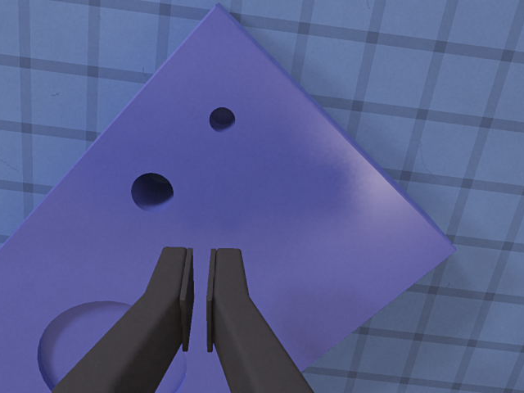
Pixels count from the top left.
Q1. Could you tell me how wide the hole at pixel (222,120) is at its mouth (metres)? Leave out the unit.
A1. 0.007

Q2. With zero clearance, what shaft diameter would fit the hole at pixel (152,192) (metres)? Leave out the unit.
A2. 0.012

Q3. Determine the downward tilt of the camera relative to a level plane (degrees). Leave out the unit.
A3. 68

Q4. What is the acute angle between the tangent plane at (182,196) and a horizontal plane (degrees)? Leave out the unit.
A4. 0

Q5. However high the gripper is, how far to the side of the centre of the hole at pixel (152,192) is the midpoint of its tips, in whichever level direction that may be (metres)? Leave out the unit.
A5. 0.021

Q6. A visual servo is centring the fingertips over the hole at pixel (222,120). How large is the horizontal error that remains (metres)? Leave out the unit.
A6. 0.035

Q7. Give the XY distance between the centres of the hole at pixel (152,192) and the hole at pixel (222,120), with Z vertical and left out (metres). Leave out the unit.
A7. 0.029

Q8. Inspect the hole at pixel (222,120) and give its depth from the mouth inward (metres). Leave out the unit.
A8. 0.009

